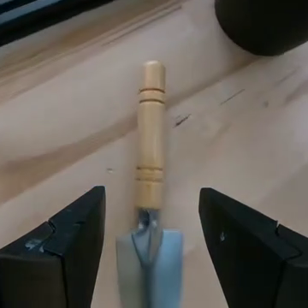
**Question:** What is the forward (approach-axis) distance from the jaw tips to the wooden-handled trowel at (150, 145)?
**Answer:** 3.4 inches

